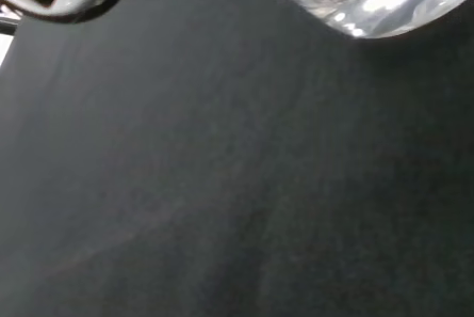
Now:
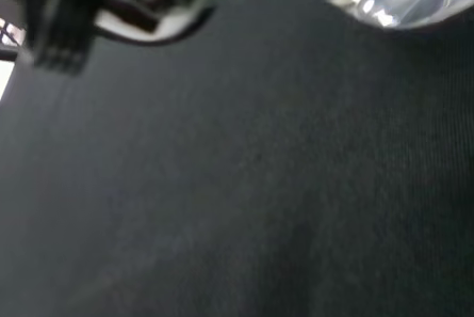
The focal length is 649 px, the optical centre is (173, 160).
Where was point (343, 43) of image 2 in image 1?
[309, 50]
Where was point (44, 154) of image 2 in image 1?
[37, 129]
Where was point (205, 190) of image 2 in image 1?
[181, 174]
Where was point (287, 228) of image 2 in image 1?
[246, 213]
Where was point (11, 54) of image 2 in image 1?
[9, 28]
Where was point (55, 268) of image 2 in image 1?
[42, 238]
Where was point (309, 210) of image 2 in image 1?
[266, 198]
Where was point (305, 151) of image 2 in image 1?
[268, 145]
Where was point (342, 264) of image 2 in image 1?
[288, 246]
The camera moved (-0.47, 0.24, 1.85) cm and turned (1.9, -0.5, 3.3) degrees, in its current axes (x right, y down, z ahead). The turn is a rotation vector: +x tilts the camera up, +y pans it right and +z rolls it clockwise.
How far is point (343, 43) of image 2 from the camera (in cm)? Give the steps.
Match in image 1: (309, 50)
Lens distortion: small
With the camera's turn undone = (309, 50) rotated by (-1.9, 0.5, -3.3) degrees = (308, 64)
Shift in x = 308 - 343 = -35 px
Pixels from centre = 308 - 173 = 135 px
Depth = (focal length × move right - pixels from centre × move ahead) / shift = (649 × (-0.47) - 135 × 1.85) / (-35) = (-305.03 - 249.75) / (-35) = -554.78 / (-35) = 15.9 cm
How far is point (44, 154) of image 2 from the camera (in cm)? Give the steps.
Match in image 1: (37, 129)
Lens distortion: small
With the camera's turn undone = (37, 129) rotated by (-1.9, 0.5, -3.3) degrees = (42, 158)
Shift in y = 158 - 154 = 4 px, too small to triangulate
Estimated depth ≈ 38.9 cm
